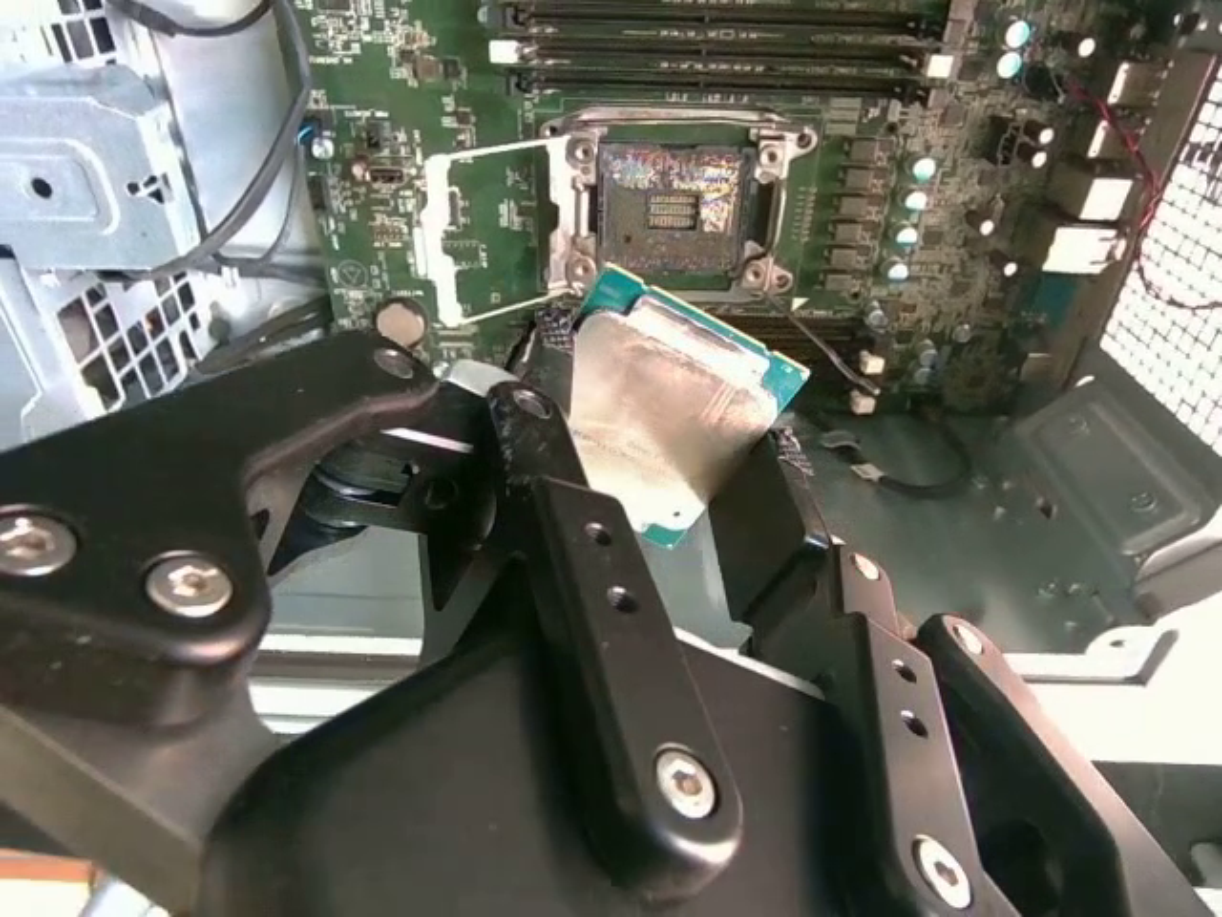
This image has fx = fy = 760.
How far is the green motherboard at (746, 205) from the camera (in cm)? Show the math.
True span ≈ 28.2 cm
Opposite edges: (314, 205), (1045, 205)
Span in pixels = 1045 − 314 = 731 px
Distance from the camera = focal length × true span ÷ span in pixels = 760 × 28.2 ÷ 731 = 29.3 cm
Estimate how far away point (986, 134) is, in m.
0.278
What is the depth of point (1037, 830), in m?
0.090
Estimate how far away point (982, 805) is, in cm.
9.7
